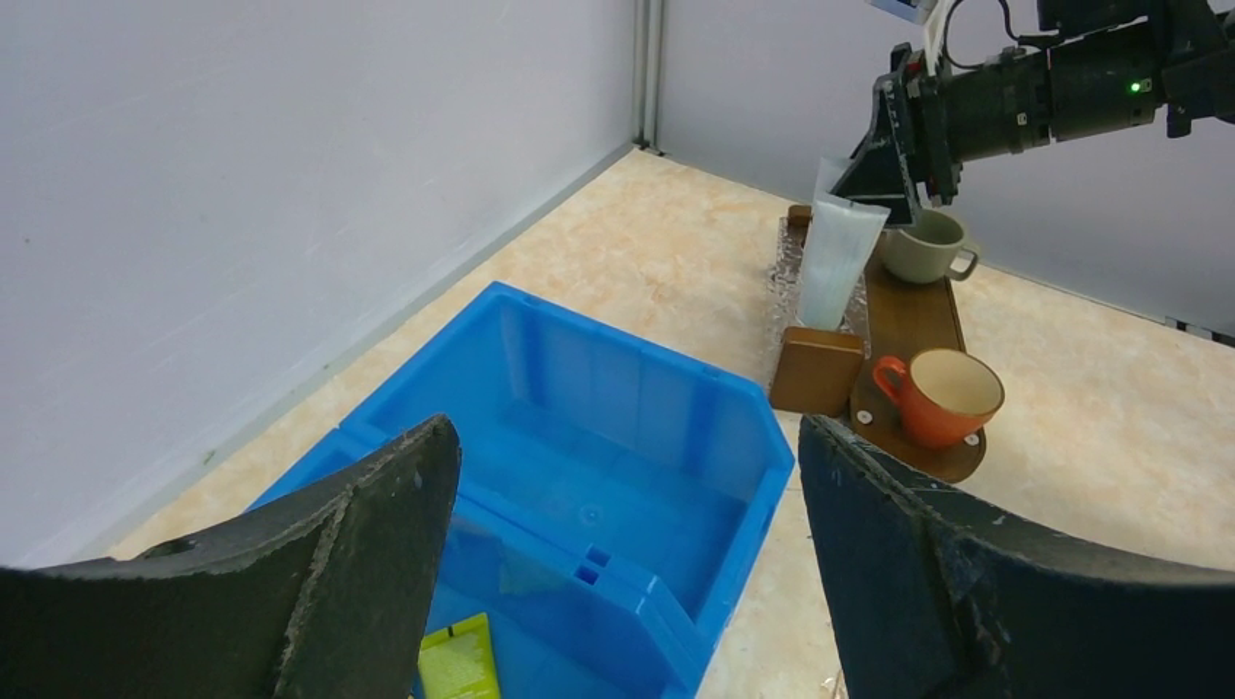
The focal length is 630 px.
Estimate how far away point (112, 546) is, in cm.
42.7
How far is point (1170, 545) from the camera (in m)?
0.440
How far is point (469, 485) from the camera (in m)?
0.335
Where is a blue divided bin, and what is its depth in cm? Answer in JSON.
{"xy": [628, 457], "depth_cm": 48.1}
